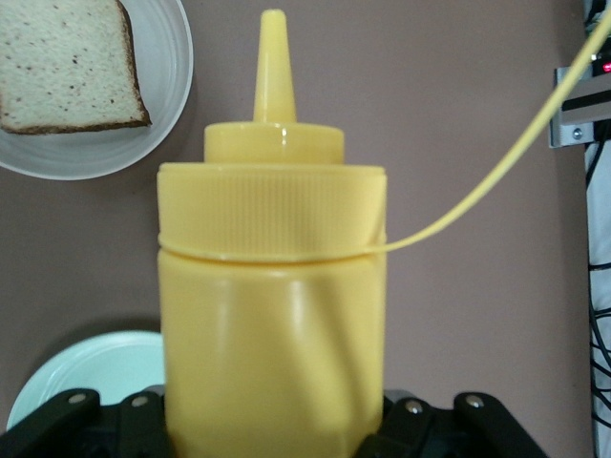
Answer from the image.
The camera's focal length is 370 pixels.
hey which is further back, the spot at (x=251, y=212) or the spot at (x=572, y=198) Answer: The spot at (x=572, y=198).
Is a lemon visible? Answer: No.
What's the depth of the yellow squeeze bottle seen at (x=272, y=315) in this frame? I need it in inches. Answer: 3.1 in.
